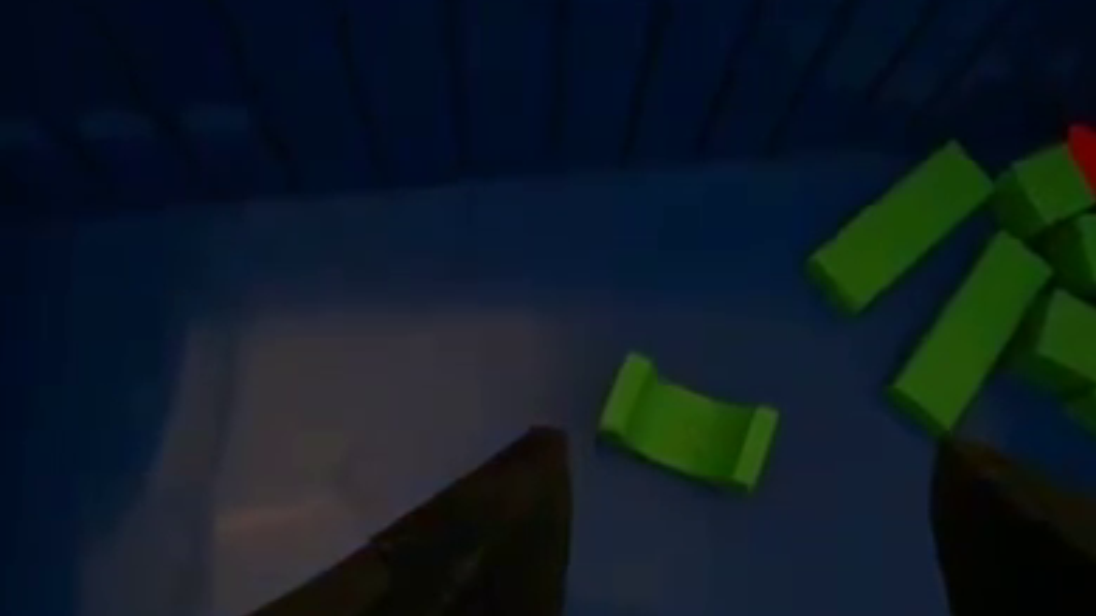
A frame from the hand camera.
If the greenish rectangular block located at (1066, 336) and the green block located at (861, 262) traded places, would the greenish rectangular block located at (1066, 336) end up to the right or left of the green block located at (861, 262)? Left
If the greenish rectangular block located at (1066, 336) were exchanged with the green block located at (861, 262), would the greenish rectangular block located at (1066, 336) have to travel leftward in the camera's view? Yes
After a vertical flip (top swapped with bottom), which half of the image would the long green brick located at (968, 338) be in, right or left? Right
Pushing the long green brick located at (968, 338) leftward: does that bring it nearer the image centre? Yes
